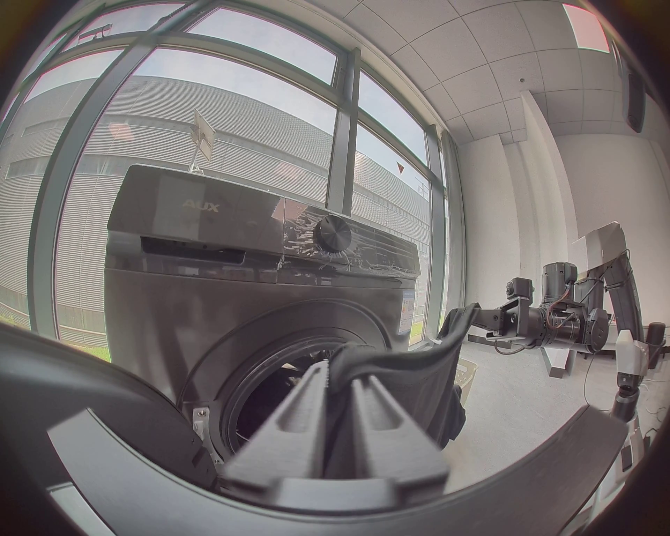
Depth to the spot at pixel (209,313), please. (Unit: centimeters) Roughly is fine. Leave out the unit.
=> 18
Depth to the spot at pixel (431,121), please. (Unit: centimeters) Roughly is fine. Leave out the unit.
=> 190
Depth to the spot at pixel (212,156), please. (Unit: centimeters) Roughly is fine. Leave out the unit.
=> 69
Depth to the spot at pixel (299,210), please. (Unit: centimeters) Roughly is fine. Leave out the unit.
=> 25
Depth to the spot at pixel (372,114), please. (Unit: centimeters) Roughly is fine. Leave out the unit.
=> 132
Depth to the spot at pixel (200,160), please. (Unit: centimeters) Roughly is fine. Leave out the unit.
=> 66
